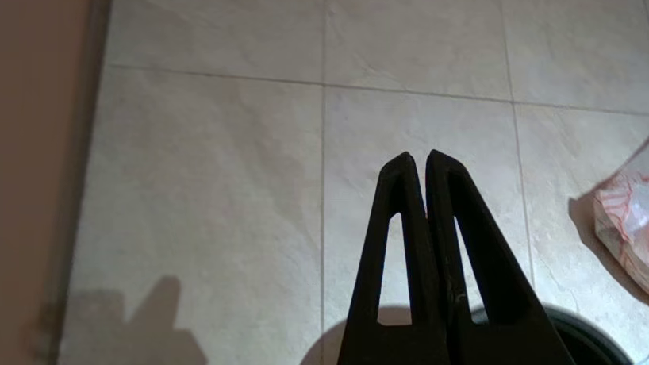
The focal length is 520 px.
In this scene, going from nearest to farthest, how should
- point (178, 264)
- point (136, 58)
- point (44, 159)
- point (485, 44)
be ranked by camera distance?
point (44, 159) → point (178, 264) → point (136, 58) → point (485, 44)

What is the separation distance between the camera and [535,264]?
728 mm

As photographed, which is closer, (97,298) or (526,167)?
(97,298)

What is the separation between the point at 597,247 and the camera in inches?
29.34

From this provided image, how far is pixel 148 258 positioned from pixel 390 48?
1.567 ft

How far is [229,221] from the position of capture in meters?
0.700

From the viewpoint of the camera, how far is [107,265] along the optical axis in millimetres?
660

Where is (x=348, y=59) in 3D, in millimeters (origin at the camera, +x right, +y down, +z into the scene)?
(38, -192, 813)

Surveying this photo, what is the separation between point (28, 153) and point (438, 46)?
0.596 metres

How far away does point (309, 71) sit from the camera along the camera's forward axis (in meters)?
0.796

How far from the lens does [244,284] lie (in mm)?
675

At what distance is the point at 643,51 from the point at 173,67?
31.84 inches

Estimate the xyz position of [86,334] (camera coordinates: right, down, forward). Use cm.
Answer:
(-27.8, 17.9, 63.2)

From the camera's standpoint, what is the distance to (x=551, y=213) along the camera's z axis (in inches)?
29.88

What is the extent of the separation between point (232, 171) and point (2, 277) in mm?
296

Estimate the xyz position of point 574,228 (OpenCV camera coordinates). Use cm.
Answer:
(37.9, 7.0, 75.3)

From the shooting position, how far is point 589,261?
737 mm

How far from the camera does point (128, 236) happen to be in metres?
0.676

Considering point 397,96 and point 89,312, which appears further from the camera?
point 397,96

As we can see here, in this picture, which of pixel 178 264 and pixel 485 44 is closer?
pixel 178 264

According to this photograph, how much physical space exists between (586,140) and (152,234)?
0.673 meters

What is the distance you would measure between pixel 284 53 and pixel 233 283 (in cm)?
35.3

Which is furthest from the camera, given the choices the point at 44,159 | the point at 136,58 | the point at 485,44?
the point at 485,44
